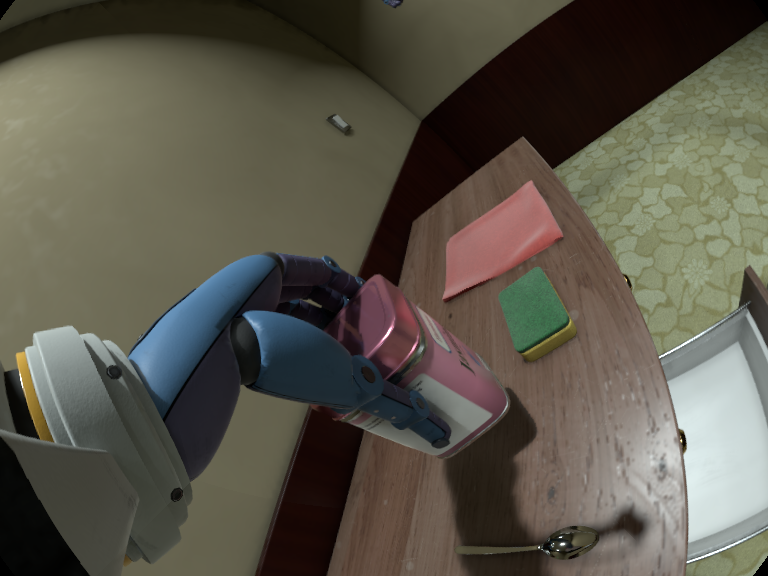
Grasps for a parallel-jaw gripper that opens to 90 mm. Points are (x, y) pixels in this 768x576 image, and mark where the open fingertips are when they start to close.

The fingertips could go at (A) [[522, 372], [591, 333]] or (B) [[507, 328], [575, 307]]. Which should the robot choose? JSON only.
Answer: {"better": "B", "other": "slips"}

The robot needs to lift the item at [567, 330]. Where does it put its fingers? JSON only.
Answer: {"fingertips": [[508, 335], [569, 295]]}

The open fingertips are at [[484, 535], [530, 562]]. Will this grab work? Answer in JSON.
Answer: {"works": false, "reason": "slips"}

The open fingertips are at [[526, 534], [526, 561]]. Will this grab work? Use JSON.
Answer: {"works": true}

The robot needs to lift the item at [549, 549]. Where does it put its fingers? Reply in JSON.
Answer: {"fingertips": [[530, 532], [532, 561]]}

